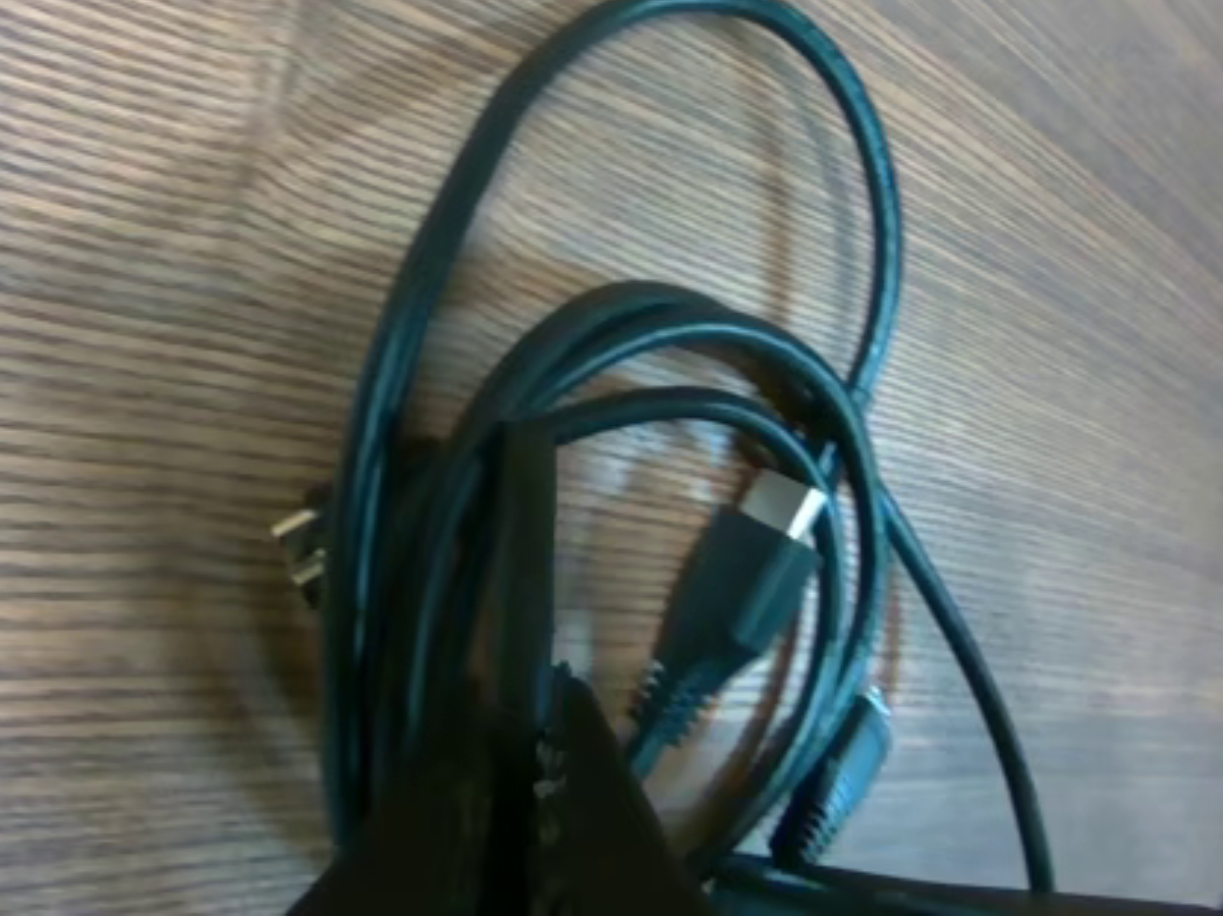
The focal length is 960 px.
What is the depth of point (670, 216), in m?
0.171
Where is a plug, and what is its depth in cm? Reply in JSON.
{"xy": [752, 564], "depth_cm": 17.8}
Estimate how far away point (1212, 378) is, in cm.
32.7
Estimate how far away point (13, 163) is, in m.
0.110
